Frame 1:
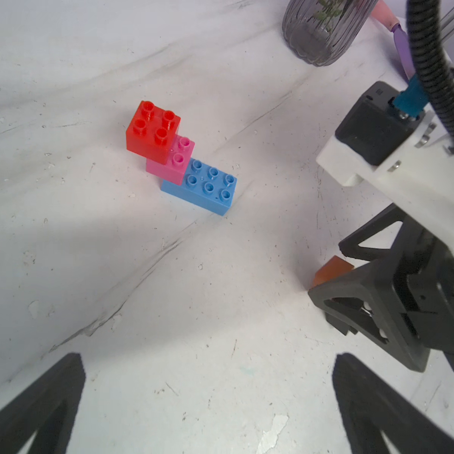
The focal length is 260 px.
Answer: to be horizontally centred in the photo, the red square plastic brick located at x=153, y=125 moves right.
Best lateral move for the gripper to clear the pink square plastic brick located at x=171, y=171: right.
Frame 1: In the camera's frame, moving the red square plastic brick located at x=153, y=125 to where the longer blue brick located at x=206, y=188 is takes 3.8 cm right, 3.8 cm down and 3.9 cm forward.
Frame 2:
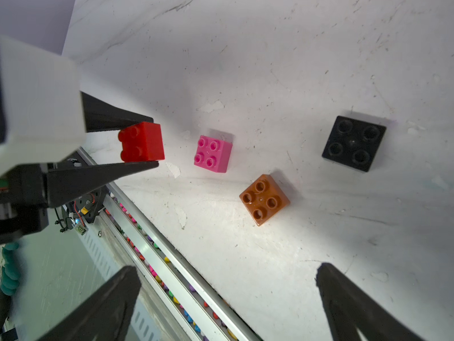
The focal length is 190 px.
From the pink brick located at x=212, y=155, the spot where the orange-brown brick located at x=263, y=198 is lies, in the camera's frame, 4.7 cm right, 3.7 cm down and 3.1 cm back.
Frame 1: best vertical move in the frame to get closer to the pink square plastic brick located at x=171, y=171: up
